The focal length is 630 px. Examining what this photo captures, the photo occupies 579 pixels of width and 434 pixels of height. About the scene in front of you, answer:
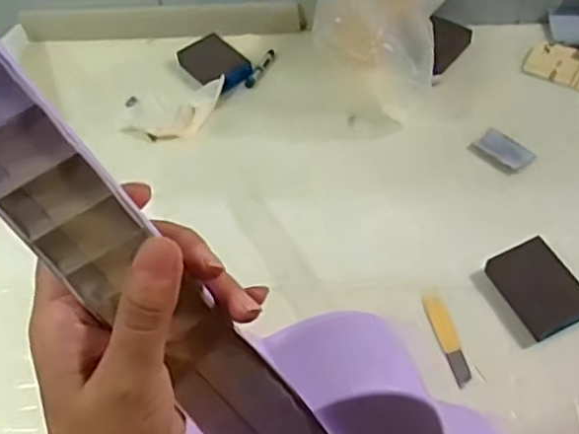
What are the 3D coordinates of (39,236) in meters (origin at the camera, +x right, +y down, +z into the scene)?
(-0.087, 0.007, 0.222)

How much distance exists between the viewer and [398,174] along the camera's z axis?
0.813m

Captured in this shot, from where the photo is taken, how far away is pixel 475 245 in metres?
0.693

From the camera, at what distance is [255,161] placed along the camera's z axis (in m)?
0.827

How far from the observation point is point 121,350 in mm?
230

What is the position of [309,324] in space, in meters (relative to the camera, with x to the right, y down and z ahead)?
(0.011, 0.060, 0.358)

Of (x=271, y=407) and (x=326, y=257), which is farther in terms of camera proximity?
(x=326, y=257)

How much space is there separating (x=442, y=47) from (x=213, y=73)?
0.331 m

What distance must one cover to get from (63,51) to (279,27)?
334mm

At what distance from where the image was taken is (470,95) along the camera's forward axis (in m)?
0.871

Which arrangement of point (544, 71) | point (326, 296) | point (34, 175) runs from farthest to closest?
1. point (544, 71)
2. point (326, 296)
3. point (34, 175)

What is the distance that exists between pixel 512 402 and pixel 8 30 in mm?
882

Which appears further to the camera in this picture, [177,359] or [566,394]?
[566,394]

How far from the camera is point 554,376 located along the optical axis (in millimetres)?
610

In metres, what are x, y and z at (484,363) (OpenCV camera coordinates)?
(0.194, 0.146, 0.629)

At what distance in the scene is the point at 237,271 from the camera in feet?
2.380

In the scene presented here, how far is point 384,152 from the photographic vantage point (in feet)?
2.762

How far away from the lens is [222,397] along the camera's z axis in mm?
279

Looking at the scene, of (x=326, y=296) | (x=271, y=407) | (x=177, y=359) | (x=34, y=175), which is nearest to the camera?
(x=34, y=175)

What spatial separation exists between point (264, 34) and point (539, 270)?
542mm

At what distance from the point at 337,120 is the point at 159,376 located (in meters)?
0.675

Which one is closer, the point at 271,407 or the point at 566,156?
the point at 271,407

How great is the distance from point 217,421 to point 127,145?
61.9 cm
